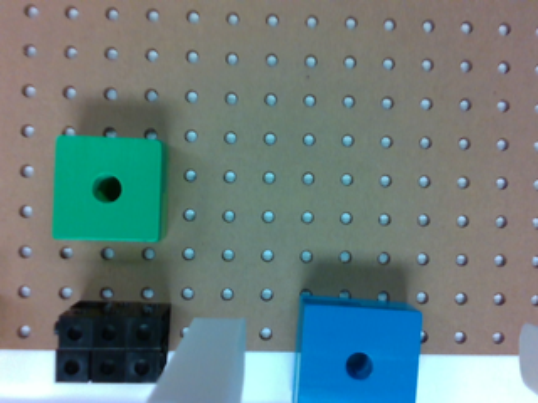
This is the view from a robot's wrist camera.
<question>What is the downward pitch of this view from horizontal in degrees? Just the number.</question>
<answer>88</answer>
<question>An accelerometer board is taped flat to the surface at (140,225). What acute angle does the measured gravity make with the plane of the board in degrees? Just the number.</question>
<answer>89</answer>
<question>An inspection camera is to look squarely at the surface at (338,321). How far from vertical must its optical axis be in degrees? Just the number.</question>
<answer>0</answer>
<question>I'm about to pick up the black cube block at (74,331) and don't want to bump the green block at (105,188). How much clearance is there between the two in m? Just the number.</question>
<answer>0.042</answer>
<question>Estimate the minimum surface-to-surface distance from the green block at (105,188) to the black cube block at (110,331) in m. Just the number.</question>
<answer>0.042</answer>
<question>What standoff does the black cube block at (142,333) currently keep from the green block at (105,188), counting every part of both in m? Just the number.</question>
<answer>0.043</answer>
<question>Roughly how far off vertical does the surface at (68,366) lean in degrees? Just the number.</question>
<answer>89</answer>
